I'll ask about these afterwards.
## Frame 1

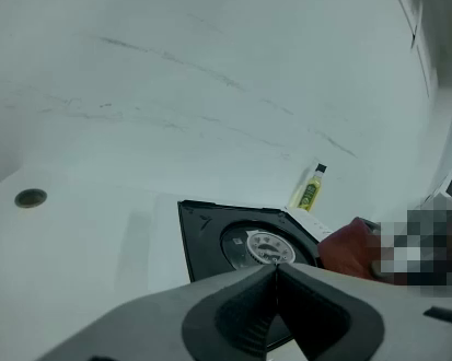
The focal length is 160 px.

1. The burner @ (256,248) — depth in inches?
The burner @ (256,248) has a depth from the camera of 7.8 in.
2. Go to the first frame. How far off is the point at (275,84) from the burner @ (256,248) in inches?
The straight-line distance between the burner @ (256,248) and the point at (275,84) is 16.9 in.
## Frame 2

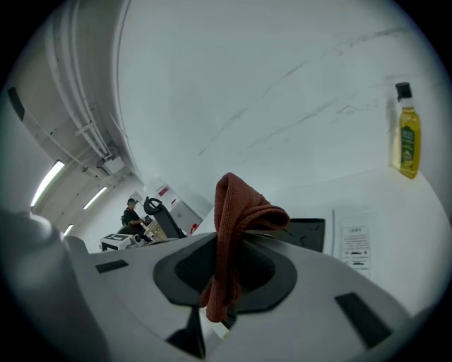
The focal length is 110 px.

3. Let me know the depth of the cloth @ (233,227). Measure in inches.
In this image, the depth of the cloth @ (233,227) is roughly 3.5 in.
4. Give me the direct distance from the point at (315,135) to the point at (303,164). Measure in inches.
The real-world distance between the point at (315,135) and the point at (303,164) is approximately 3.7 in.
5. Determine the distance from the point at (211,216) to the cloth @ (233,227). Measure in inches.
The point at (211,216) and the cloth @ (233,227) sit about 22.0 in from each other.
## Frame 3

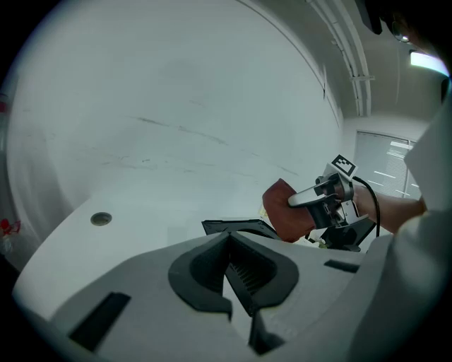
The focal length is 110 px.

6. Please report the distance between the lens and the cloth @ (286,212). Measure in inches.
The camera is separated from the cloth @ (286,212) by 8.0 in.
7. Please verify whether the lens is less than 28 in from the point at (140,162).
yes
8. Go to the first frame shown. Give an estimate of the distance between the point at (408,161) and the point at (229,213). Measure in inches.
The distance separating the point at (408,161) and the point at (229,213) is roughly 80.4 in.
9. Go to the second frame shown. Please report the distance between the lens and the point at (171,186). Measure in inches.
In camera coordinates, the point at (171,186) has a depth of 51.3 in.
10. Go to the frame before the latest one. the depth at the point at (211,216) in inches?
From the lens, the point at (211,216) is about 24.1 in away.
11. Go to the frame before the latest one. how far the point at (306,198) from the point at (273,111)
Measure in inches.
The point at (306,198) and the point at (273,111) are 10.9 in apart.
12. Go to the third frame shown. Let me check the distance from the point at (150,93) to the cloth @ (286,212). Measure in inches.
The estimated distance from the cloth @ (286,212) to the point at (150,93) is 20.9 in.
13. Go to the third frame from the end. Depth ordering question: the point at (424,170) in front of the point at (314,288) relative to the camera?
no
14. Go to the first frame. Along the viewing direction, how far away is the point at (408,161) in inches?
From where the picture was taken, the point at (408,161) is about 41.4 in away.
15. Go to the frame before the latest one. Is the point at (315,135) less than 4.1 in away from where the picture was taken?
no
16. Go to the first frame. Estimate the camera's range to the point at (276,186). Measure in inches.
Seen from the camera, the point at (276,186) lies at a depth of 22.0 in.
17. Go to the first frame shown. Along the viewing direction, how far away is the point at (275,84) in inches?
The range from the camera to the point at (275,84) is 16.4 in.
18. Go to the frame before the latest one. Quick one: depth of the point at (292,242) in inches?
The point at (292,242) is at a depth of 5.8 in.
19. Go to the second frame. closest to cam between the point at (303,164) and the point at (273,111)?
The nearer to the camera, of the point at (303,164) and the point at (273,111), is the point at (273,111).
